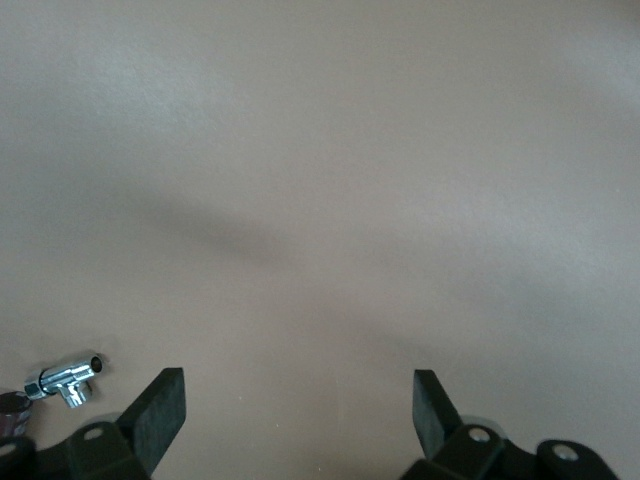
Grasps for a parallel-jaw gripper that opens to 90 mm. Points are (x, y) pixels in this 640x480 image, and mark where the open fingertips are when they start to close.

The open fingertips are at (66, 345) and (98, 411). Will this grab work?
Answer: Yes

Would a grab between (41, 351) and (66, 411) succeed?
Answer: Yes

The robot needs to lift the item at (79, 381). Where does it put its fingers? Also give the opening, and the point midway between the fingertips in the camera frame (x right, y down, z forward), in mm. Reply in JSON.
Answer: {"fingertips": [[57, 351], [83, 412]], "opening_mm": 59, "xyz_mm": [-221, 121, 337]}

